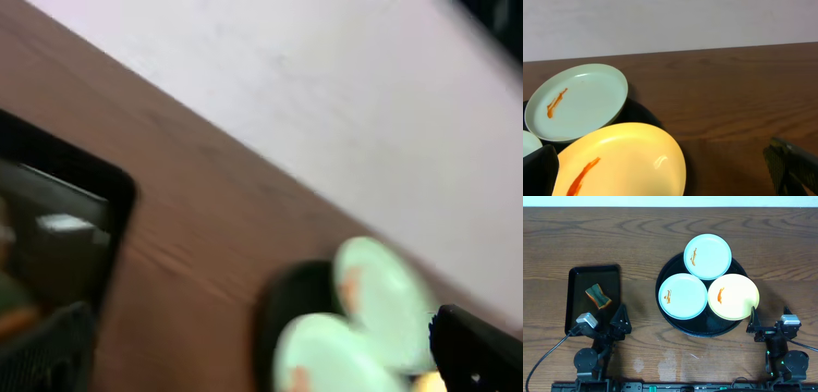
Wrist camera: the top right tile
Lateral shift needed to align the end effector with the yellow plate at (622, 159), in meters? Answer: 0.044 meters to the left
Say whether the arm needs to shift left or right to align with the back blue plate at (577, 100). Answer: left
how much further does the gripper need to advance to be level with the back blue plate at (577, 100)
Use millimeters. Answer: 268 millimeters
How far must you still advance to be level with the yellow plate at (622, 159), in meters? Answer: 0.137 meters
